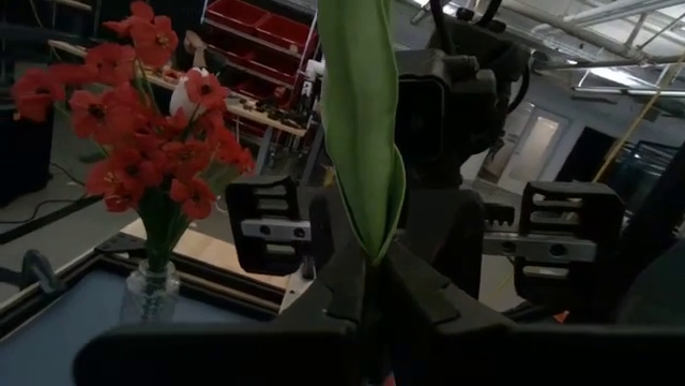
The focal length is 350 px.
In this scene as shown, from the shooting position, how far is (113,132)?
0.812 feet

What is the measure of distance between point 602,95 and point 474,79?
18.280 feet

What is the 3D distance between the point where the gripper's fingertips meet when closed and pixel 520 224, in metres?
0.095

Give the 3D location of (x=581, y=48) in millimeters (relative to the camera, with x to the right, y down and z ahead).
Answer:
(2844, -1764, 4111)

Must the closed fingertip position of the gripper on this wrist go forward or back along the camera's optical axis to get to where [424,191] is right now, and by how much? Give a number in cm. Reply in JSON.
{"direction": "forward", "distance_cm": 4.5}

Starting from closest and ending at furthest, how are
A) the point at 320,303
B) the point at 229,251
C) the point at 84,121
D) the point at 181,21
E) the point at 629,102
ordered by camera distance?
the point at 320,303 → the point at 84,121 → the point at 229,251 → the point at 181,21 → the point at 629,102

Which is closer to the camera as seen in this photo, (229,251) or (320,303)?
(320,303)

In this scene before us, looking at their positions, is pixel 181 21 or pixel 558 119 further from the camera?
pixel 558 119

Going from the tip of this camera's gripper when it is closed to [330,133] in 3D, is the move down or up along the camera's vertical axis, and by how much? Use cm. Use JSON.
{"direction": "up", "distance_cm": 3.6}

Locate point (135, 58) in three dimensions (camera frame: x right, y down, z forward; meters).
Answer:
(-0.165, -0.109, 0.271)

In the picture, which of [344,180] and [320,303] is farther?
[344,180]

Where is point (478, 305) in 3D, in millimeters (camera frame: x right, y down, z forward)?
(25, 20, 65)

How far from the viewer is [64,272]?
18.60 inches

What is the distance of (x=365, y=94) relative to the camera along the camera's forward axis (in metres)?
0.091

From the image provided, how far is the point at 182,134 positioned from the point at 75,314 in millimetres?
336

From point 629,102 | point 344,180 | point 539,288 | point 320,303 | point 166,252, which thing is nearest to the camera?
point 320,303

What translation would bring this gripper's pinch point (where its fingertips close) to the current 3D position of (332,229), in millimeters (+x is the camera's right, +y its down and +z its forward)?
(-16, -4, 45)

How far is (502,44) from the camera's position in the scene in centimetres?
20.5

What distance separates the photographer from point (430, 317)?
62mm

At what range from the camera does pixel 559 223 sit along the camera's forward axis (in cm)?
16.0

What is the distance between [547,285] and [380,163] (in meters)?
0.128

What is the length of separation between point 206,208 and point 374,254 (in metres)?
0.227

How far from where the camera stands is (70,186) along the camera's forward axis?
2.294m

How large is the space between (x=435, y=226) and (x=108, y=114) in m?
0.238

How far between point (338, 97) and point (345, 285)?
49 mm

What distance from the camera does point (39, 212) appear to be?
1937 millimetres

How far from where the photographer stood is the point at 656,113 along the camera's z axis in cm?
432.5
